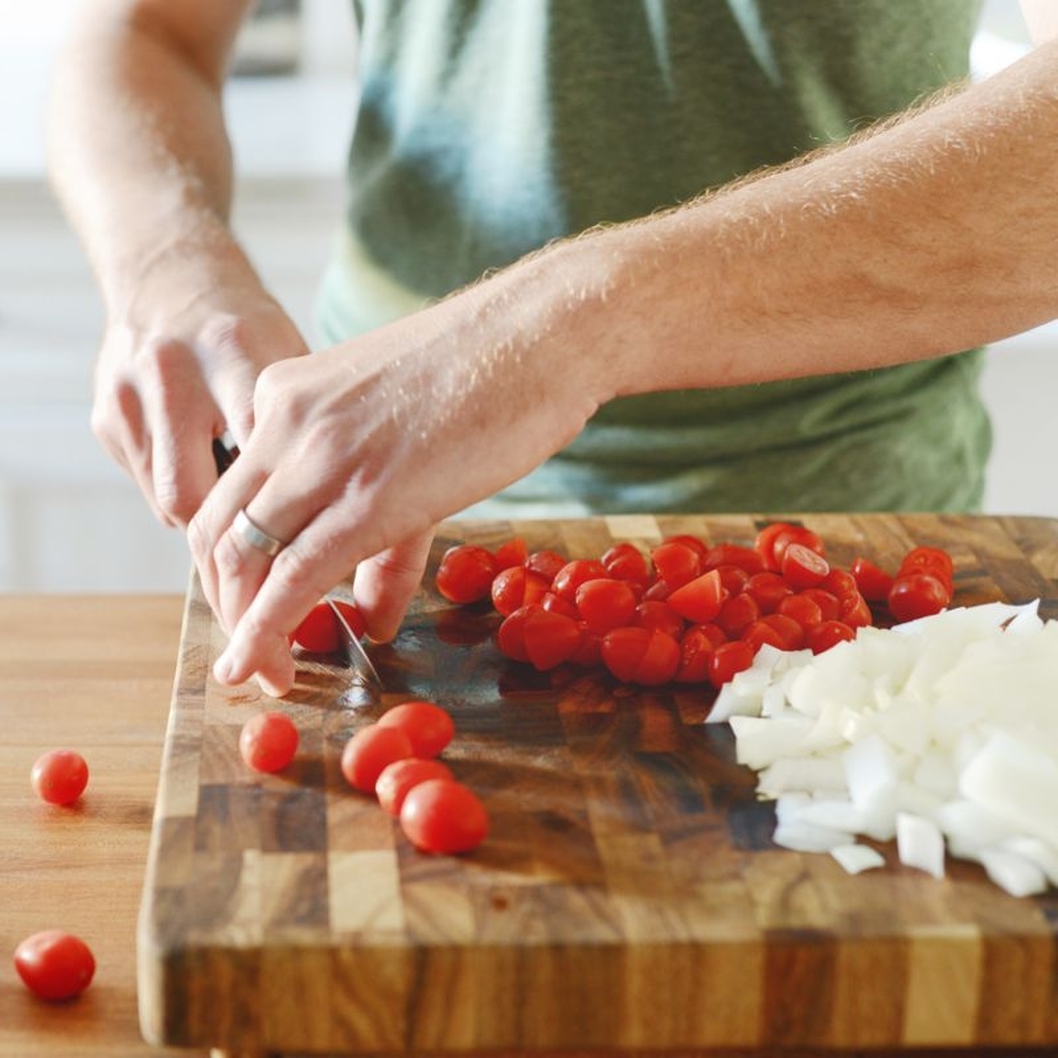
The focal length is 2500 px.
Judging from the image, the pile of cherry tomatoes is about 19.5 cm long.
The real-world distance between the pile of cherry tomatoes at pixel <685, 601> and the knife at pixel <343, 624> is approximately 13.2 cm.
